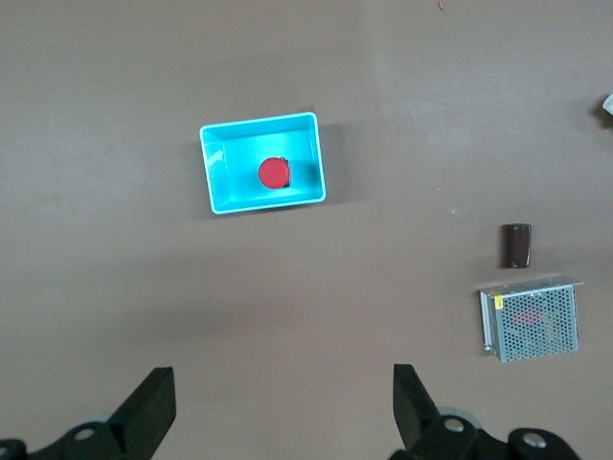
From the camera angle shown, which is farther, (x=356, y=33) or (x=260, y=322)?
(x=260, y=322)

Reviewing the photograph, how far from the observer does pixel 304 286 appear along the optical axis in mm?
553

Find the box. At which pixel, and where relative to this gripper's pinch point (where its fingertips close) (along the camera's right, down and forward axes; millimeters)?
(218, 183), offset (-109, -129, 326)

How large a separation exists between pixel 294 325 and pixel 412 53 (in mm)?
423

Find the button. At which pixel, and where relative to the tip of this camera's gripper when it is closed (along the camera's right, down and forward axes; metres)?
(275, 172), offset (-0.031, -0.137, 0.288)

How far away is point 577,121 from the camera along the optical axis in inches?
20.31

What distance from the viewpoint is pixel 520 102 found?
1.683 feet

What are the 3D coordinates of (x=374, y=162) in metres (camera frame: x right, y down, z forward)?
(0.091, -0.102, 0.526)

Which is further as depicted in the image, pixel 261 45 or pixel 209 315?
pixel 209 315

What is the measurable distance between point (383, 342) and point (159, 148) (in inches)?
17.19

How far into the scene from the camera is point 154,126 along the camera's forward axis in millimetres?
523

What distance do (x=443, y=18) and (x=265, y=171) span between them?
0.32 m

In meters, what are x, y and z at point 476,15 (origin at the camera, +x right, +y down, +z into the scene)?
(0.226, -0.296, 0.498)

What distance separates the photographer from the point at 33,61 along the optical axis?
51.2 cm

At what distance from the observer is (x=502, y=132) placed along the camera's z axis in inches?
20.44

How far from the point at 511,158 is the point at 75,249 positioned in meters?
0.65

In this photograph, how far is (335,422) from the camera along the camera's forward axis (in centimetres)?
58.4

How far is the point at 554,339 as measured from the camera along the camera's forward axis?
52.5 centimetres

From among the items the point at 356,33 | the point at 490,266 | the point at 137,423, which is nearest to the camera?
the point at 137,423
